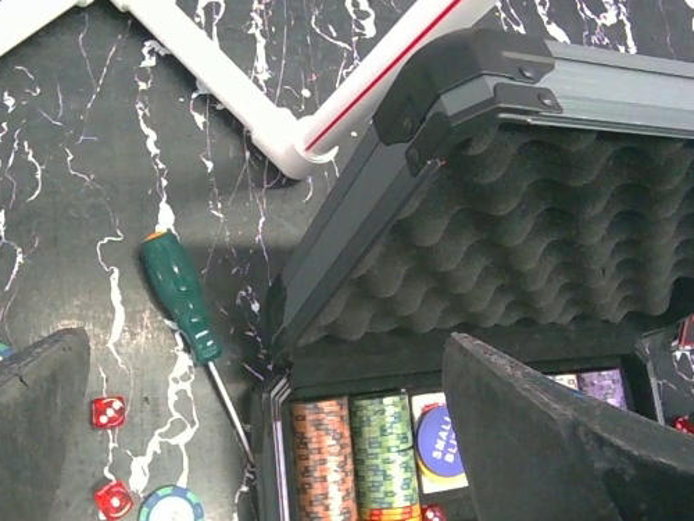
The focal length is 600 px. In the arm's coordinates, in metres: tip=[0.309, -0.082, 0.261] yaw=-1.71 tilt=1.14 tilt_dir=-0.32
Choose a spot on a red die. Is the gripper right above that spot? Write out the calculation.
Red die: pixel (108, 409)
Spot straight below the gripper: (124, 386)
Error right in the image ≈ -0.009 m
Error up in the image ≈ -0.013 m
Image right, in the arm's axes = (cos(yaw), sin(yaw)) = (cos(-1.71), sin(-1.71)) = (-0.139, -0.990)
Image up, in the arm's axes = (-sin(yaw), cos(yaw)) = (0.990, -0.139)
Move = error right * image right + error up * image up = -0.009 * (-0.139, -0.990) + (-0.013) * (0.990, -0.139) = (-0.012, 0.011) m
Goal = tip + move = (0.309, -0.082) + (-0.012, 0.011) = (0.297, -0.071) m
Distance to move = sqrt((-0.012)^2 + 0.011^2) = 0.016 m
Lined up (within 0.02 m)? 0.016 < 0.02, so yes
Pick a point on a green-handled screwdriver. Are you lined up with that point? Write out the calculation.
Green-handled screwdriver: pixel (171, 270)
Spot straight below the gripper: (124, 386)
Error right in the image ≈ 0.022 m
Error up in the image ≈ 0.071 m
Image right, in the arm's axes = (cos(yaw), sin(yaw)) = (cos(-1.71), sin(-1.71)) = (-0.139, -0.990)
Image up, in the arm's axes = (-sin(yaw), cos(yaw)) = (0.990, -0.139)
Move = error right * image right + error up * image up = 0.022 * (-0.139, -0.990) + 0.071 * (0.990, -0.139) = (0.067, -0.032) m
Goal = tip + move = (0.309, -0.082) + (0.067, -0.032) = (0.376, -0.114) m
Distance to move = sqrt(0.067^2 + (-0.032)^2) = 0.074 m
Lined up (within 0.02 m)? 0.074 >= 0.02, so no
